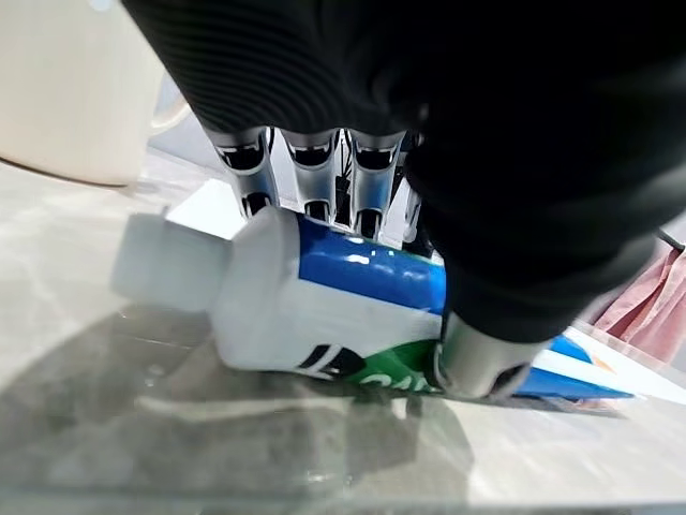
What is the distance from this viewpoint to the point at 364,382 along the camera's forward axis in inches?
4.70

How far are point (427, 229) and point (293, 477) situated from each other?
0.07 meters

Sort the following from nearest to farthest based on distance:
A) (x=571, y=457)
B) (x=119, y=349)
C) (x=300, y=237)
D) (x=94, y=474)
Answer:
1. (x=94, y=474)
2. (x=119, y=349)
3. (x=300, y=237)
4. (x=571, y=457)

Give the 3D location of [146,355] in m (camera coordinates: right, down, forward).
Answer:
(-0.049, 0.018, 0.079)

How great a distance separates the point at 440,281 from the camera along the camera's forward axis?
0.12 meters

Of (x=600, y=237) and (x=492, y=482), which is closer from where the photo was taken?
(x=600, y=237)

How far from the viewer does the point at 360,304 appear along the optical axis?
0.347ft

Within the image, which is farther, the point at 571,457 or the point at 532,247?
the point at 571,457

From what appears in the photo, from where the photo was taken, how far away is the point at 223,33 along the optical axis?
53 millimetres

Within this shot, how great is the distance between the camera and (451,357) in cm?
9.1

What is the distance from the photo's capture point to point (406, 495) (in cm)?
7.3

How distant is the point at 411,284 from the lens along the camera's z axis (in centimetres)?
11.4

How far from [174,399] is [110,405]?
0.038 feet

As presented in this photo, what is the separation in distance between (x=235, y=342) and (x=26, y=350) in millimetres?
48

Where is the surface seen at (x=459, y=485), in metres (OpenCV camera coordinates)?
(0.026, 0.051, 0.082)

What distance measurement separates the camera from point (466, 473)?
10.9 cm

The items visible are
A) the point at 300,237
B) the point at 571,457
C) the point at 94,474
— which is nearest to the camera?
the point at 94,474

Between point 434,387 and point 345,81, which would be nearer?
point 345,81

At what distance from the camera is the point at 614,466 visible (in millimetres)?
156

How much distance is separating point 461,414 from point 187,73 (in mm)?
145

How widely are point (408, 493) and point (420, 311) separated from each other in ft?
0.17

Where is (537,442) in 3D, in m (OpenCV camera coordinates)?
(0.083, 0.073, 0.150)

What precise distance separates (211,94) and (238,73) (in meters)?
0.01
